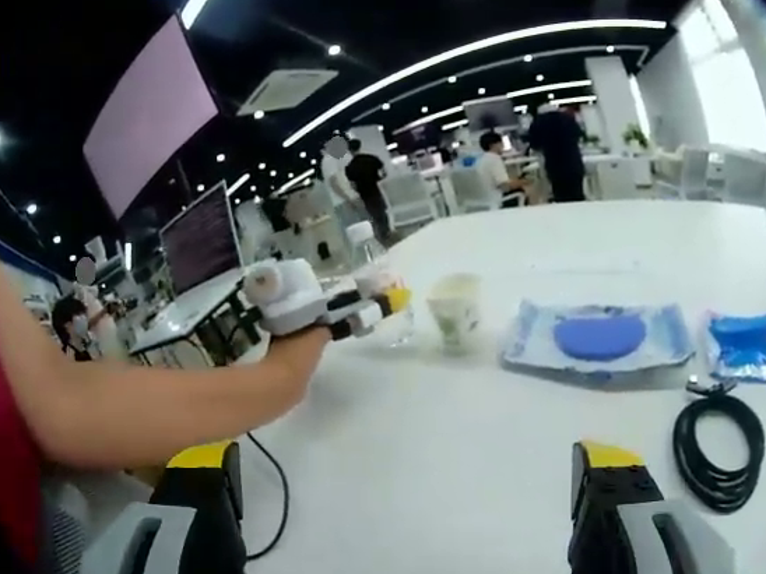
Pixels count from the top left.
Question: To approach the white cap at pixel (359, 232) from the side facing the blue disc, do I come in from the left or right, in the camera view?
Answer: right

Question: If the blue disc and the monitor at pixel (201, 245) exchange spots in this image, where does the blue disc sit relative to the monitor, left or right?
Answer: left

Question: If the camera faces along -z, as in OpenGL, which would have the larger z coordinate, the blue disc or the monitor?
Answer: the blue disc

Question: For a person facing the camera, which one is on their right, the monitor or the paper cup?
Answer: the monitor

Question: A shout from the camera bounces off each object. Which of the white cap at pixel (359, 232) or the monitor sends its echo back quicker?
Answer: the white cap

